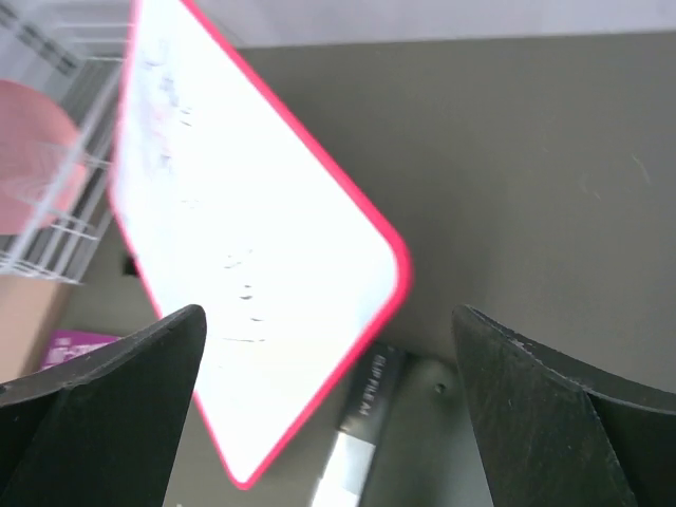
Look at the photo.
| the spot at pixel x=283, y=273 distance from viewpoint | 27.7 cm |
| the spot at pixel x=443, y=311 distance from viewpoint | 38.3 cm |
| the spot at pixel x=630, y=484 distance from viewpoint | 6.3 cm |
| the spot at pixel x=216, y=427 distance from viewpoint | 38.1 cm |
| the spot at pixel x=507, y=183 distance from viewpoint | 40.7 cm |
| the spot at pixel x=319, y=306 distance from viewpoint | 25.3 cm |
